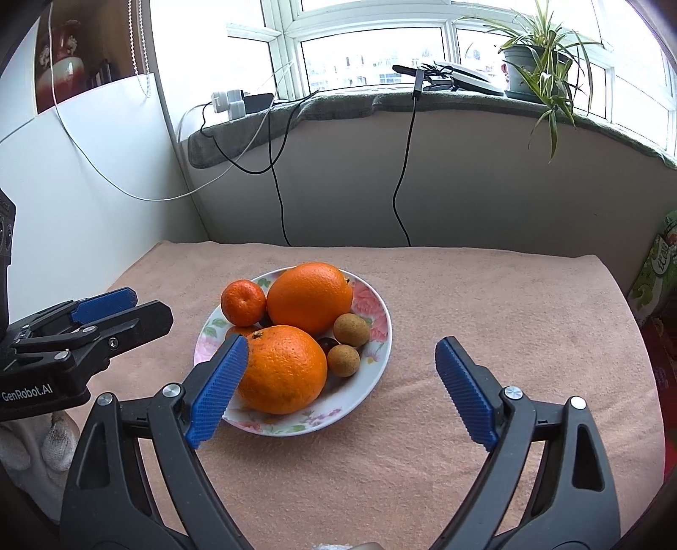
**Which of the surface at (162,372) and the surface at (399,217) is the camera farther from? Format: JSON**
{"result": "surface at (399,217)"}

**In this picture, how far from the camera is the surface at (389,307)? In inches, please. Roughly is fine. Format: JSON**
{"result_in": 10}

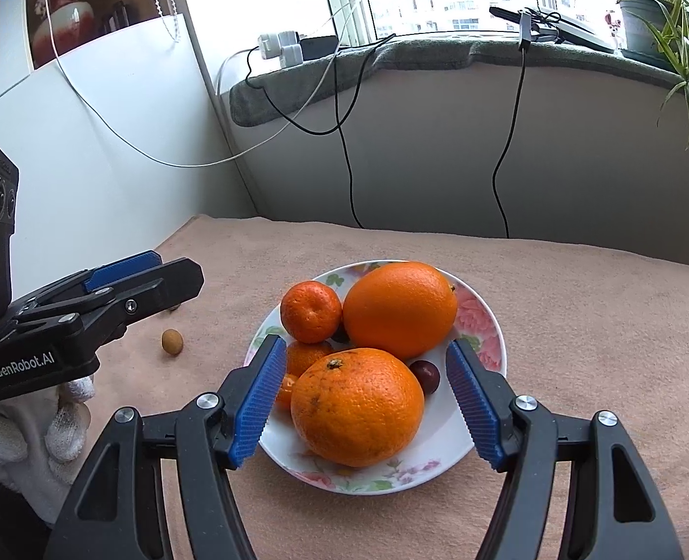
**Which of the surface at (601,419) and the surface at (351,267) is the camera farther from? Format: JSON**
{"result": "surface at (351,267)"}

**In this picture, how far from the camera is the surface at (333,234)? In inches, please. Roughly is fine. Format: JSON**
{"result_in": 14}

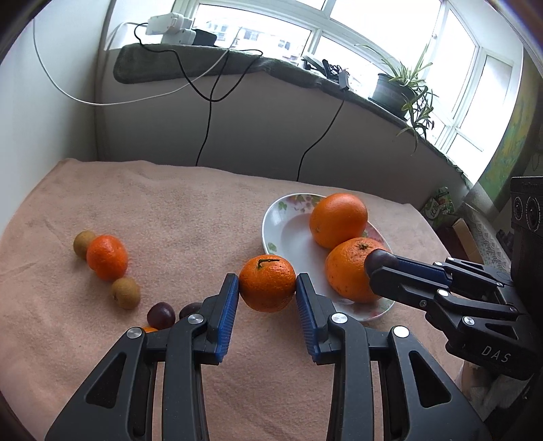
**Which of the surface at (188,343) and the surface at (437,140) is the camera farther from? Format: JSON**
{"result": "surface at (437,140)"}

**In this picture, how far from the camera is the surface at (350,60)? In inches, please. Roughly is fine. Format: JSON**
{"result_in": 36}

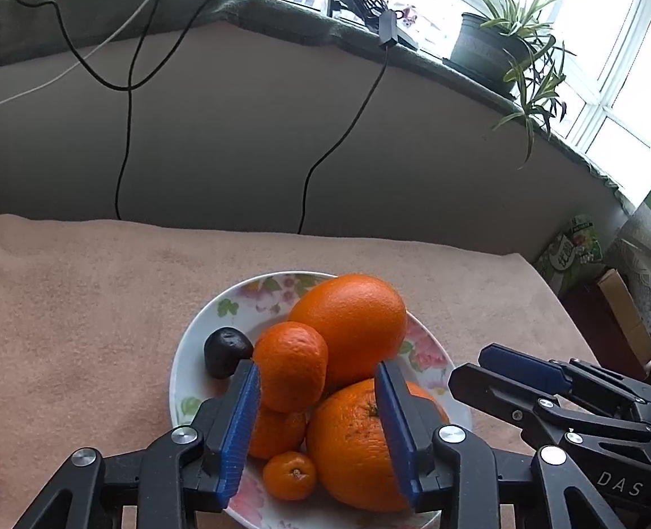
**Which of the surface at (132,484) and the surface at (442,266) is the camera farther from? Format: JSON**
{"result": "surface at (442,266)"}

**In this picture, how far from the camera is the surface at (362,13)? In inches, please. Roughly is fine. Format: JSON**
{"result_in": 16}

